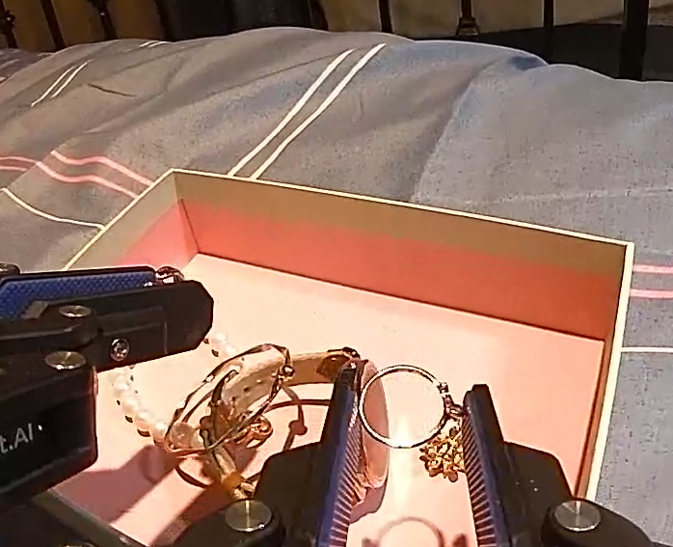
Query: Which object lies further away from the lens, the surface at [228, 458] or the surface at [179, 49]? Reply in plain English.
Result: It's the surface at [179, 49].
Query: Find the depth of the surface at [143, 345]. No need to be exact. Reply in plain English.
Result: Close to 0.13 metres.
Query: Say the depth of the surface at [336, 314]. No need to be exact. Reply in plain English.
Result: Its depth is about 0.25 metres.
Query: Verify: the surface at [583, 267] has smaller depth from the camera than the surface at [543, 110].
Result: yes
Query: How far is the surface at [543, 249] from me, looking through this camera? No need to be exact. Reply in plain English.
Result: Maybe 0.20 metres.
